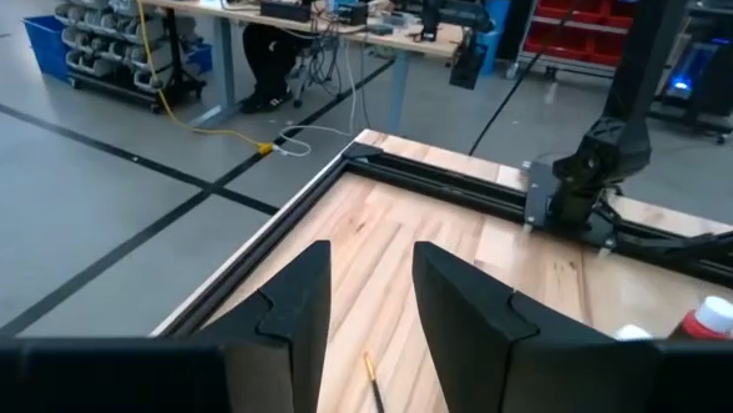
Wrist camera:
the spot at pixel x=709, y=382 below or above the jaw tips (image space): Below.
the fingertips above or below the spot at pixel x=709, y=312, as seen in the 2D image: Above.
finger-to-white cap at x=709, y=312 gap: 44.8 centimetres.
